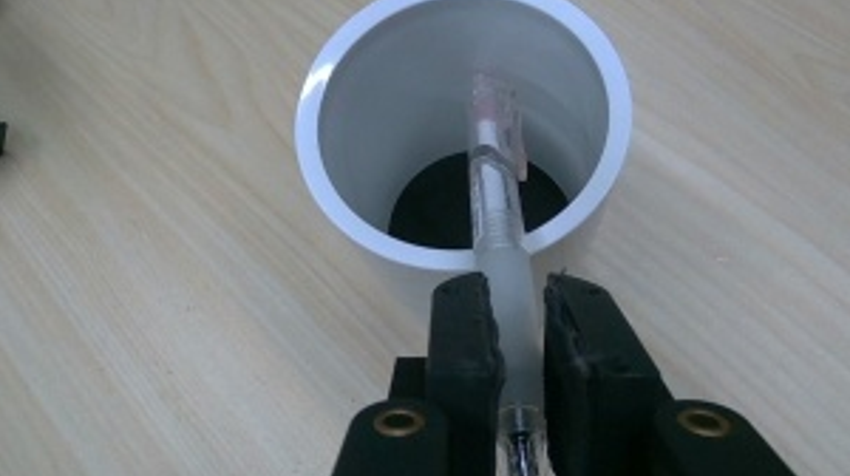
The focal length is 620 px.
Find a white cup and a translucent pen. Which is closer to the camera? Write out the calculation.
White cup: pixel (454, 26), depth ~ 18.0 cm
Translucent pen: pixel (497, 148), depth ~ 14.0 cm
Comparison: 14.0 < 18.0
Closer to the camera: translucent pen
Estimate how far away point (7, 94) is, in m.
0.292
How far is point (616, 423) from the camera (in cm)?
7.6
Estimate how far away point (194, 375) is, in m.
0.242
